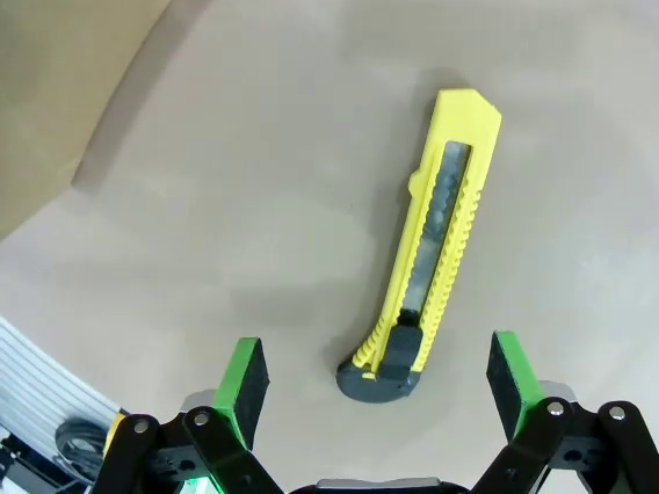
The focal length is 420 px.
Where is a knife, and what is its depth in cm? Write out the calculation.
Location: (437, 248)
Edge pixels: (400, 239), (461, 262)
Span in the image = sqrt((461 - 400)^2 + (262 - 239)^2) = 65 px
True span ≈ 2.5 cm
Distance from the camera = focal length * true span / span in the image = 420 * 2.5 / 65 = 16.2 cm
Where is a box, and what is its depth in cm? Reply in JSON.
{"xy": [52, 66], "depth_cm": 8.2}
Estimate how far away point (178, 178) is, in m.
0.15
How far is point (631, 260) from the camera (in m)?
0.17
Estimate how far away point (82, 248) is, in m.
0.16
